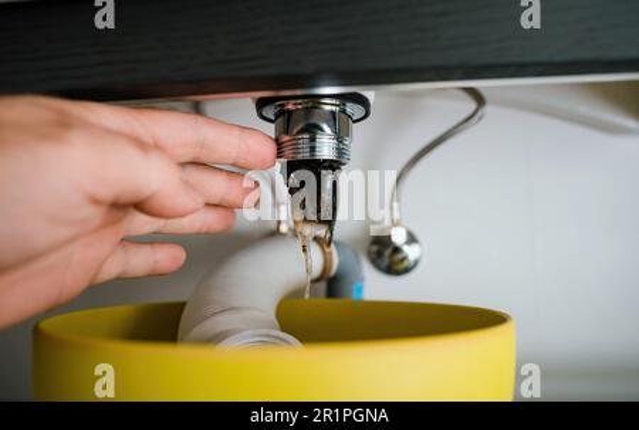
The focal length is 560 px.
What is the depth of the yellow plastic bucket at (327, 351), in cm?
26.1
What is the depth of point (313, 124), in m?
0.335
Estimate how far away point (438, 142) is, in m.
0.540
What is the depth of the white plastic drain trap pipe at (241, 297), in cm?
42.4
